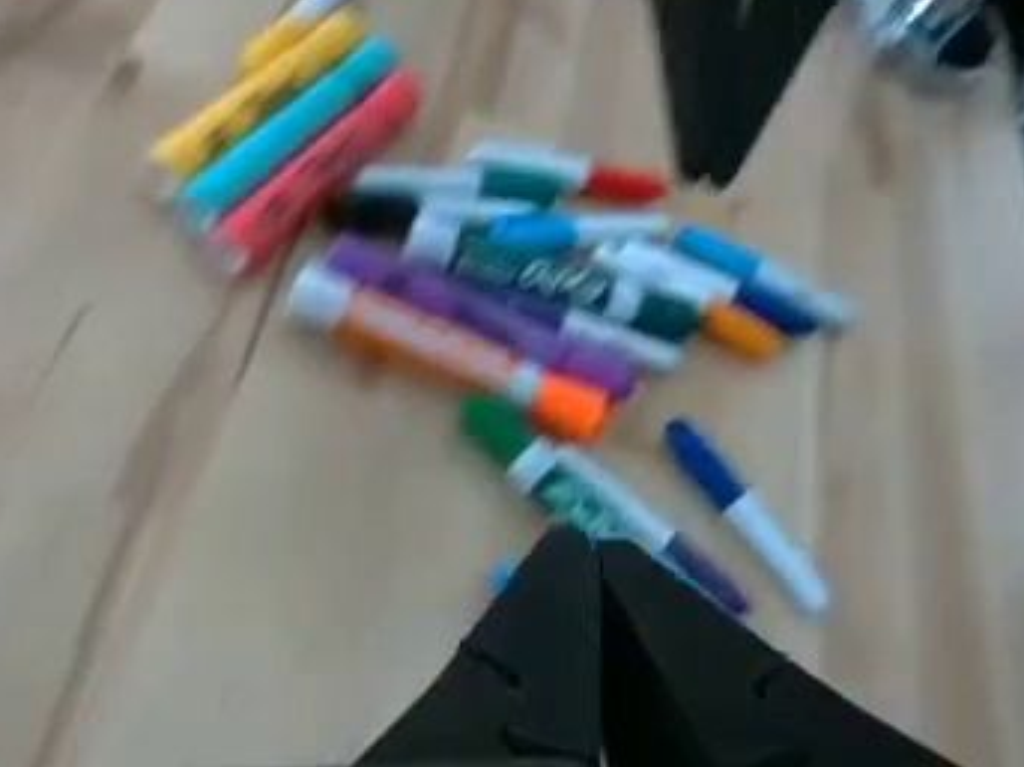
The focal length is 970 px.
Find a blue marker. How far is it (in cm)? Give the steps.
Location: (703, 246)
Opposite edges: (683, 233), (850, 319)
Size in pixels = sqrt((850 - 683)^2 + (319 - 233)^2) = 188 px
Real size: about 8.5 cm
Distance from the camera = focal length * real size / size in pixels = 970 * 8.5 / 188 = 43.9 cm
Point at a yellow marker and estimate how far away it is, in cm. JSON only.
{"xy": [240, 111], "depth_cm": 35.5}
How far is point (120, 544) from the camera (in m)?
0.283
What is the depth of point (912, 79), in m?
0.548
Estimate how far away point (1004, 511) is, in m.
0.412
